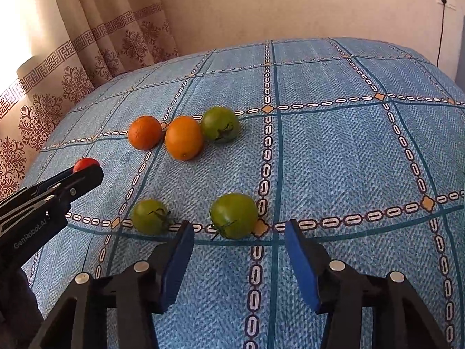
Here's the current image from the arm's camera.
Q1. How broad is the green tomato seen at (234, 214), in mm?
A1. About 28 mm.

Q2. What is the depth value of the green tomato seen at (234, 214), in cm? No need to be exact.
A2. Close to 12 cm.

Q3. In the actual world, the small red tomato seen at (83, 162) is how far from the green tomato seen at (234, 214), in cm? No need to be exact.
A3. Best guess: 14 cm.

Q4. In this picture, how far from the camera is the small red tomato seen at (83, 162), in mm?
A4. 145 mm or so.

